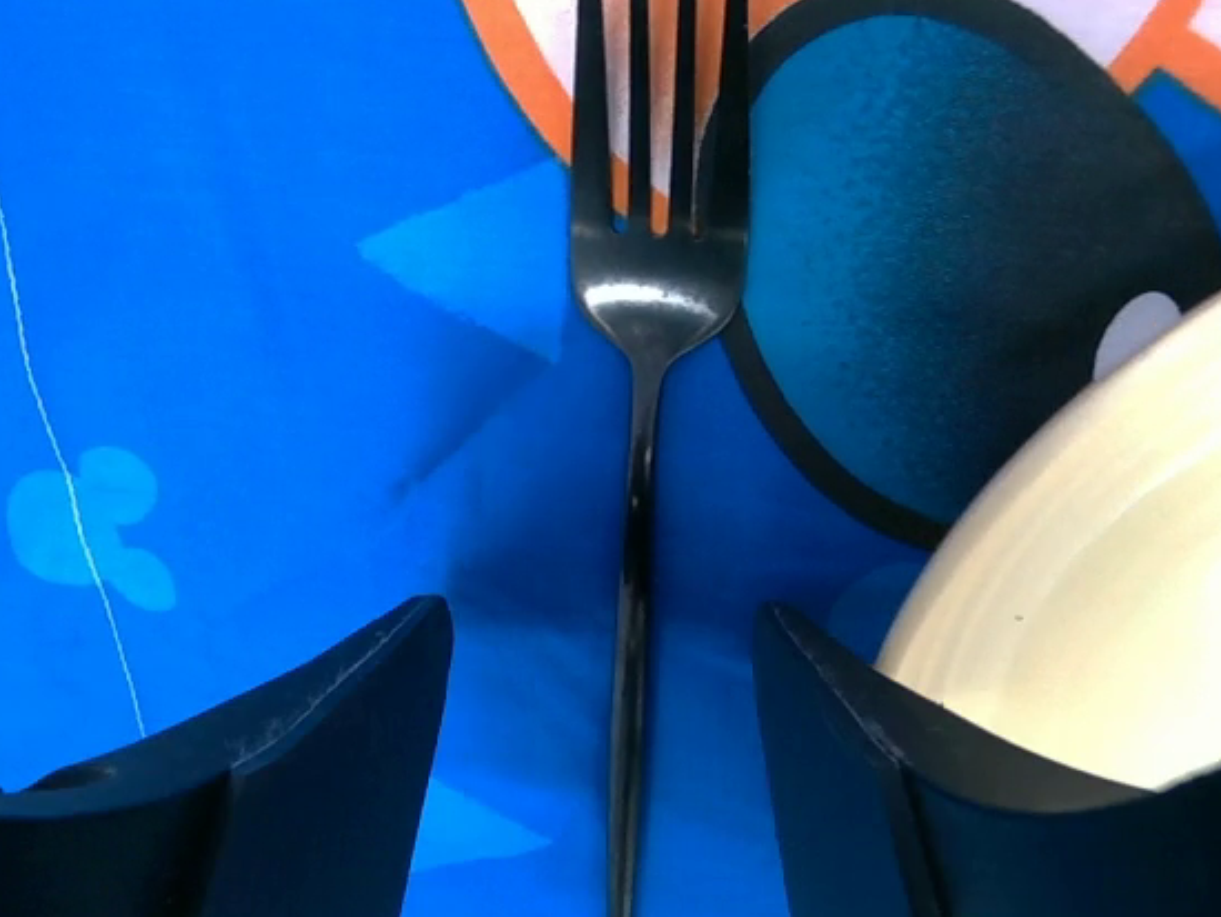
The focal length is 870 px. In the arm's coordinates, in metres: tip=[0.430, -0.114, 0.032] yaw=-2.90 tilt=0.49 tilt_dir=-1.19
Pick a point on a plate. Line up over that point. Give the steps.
Plate: pixel (1175, 616)
Where the gripper would land: (604, 601)
Offset right in the picture: about 0.092 m
Offset up in the picture: about 0.006 m
Picture right, in the arm's axes = (cos(yaw), sin(yaw)) = (cos(-2.90), sin(-2.90)) = (-0.971, -0.239)
Picture up, in the arm's axes = (-sin(yaw), cos(yaw)) = (0.239, -0.971)
Move = offset right * picture right + offset up * picture up = 0.092 * (-0.971, -0.239) + 0.006 * (0.239, -0.971) = (-0.088, -0.028) m
Goal = tip + move = (0.430, -0.114) + (-0.088, -0.028) = (0.342, -0.142) m
Length of the move = sqrt((-0.088)^2 + (-0.028)^2) = 0.092 m
Lined up to begin with (within 0.02 m)? 0.092 >= 0.02, so no
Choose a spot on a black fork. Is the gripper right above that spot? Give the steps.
Black fork: pixel (638, 482)
Where the gripper would land: (604, 601)
Offset right in the picture: about 0.006 m
Offset up in the picture: about 0.023 m
Picture right, in the arm's axes = (cos(yaw), sin(yaw)) = (cos(-2.90), sin(-2.90)) = (-0.971, -0.239)
Picture up, in the arm's axes = (-sin(yaw), cos(yaw)) = (0.239, -0.971)
Move = offset right * picture right + offset up * picture up = 0.006 * (-0.971, -0.239) + 0.023 * (0.239, -0.971) = (0.000, -0.024) m
Goal = tip + move = (0.430, -0.114) + (0.000, -0.024) = (0.430, -0.138) m
Length of the move = sqrt(0.000^2 + (-0.024)^2) = 0.024 m
Lined up (within 0.02 m)? 0.024 >= 0.02, so no
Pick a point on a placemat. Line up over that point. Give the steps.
Placemat: pixel (220, 371)
Where the gripper would land: (604, 601)
Offset right in the picture: about -0.065 m
Offset up in the picture: about 0.040 m
Picture right, in the arm's axes = (cos(yaw), sin(yaw)) = (cos(-2.90), sin(-2.90)) = (-0.971, -0.239)
Picture up, in the arm's axes = (-sin(yaw), cos(yaw)) = (0.239, -0.971)
Move = offset right * picture right + offset up * picture up = -0.065 * (-0.971, -0.239) + 0.040 * (0.239, -0.971) = (0.073, -0.023) m
Goal = tip + move = (0.430, -0.114) + (0.073, -0.023) = (0.503, -0.137) m
Length of the move = sqrt(0.073^2 + (-0.023)^2) = 0.077 m
Lined up to begin with (within 0.02 m)? 0.077 >= 0.02, so no
